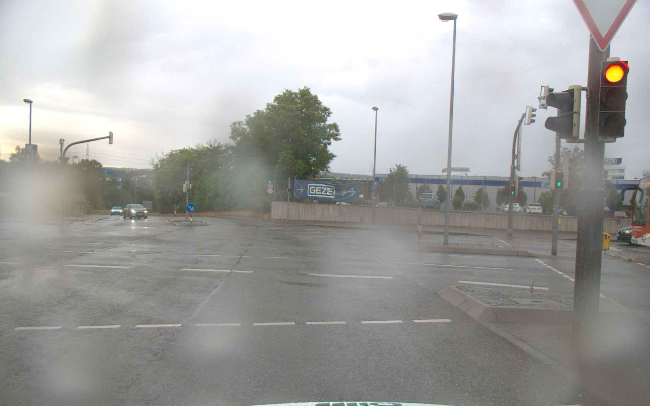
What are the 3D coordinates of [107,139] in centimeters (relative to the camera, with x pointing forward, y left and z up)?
(4151, 1693, 435)

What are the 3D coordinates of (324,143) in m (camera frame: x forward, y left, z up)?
(51.38, 0.52, 5.00)

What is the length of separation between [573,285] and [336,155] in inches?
1507

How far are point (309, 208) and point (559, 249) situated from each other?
84.4 ft

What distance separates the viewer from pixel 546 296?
8533 millimetres

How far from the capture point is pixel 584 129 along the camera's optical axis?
6377 mm

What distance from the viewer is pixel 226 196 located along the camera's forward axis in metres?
72.6

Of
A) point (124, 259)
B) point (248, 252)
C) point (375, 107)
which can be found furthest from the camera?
point (375, 107)

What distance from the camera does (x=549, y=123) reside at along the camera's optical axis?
641 cm

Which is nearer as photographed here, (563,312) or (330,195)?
(563,312)

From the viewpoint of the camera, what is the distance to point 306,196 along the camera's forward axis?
4445 centimetres

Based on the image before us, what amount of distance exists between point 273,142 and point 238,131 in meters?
7.41

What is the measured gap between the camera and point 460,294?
8673 mm

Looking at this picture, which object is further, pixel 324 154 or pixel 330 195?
pixel 324 154

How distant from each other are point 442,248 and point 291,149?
31.5 metres

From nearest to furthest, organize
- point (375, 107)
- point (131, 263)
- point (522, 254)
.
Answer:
point (131, 263) → point (522, 254) → point (375, 107)

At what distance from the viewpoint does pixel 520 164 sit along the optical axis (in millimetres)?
31590

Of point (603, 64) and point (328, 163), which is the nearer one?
point (603, 64)

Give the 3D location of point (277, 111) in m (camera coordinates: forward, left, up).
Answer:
(49.17, 4.73, 7.55)

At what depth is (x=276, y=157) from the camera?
53.4m

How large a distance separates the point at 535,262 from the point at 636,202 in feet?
32.1

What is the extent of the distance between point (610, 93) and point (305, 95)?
1708 inches

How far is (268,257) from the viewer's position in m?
15.0
